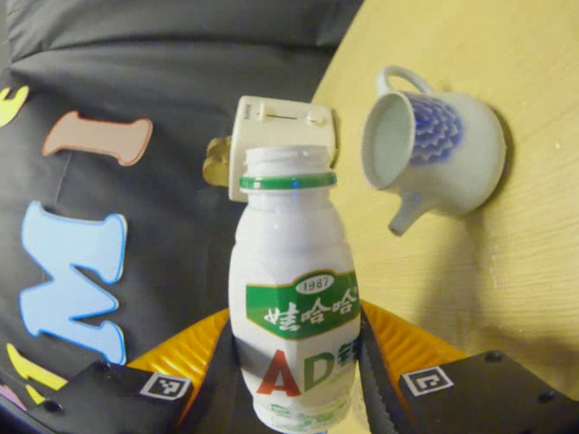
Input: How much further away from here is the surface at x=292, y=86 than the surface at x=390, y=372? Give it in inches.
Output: 25.2 inches.
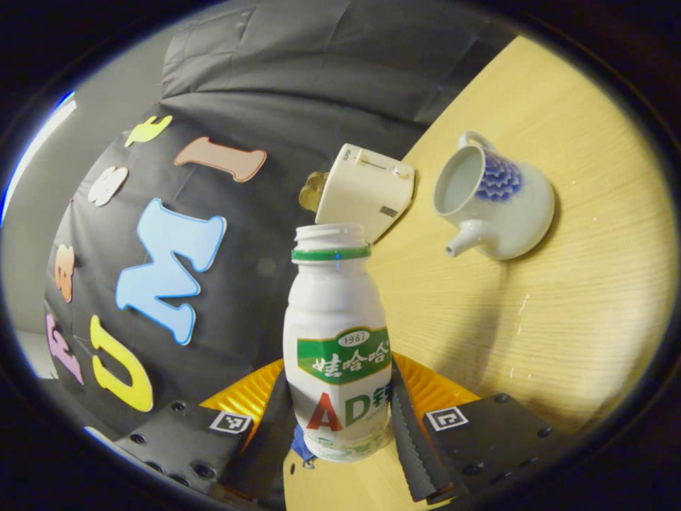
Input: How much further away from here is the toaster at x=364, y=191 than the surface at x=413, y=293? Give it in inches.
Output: 4.1 inches.
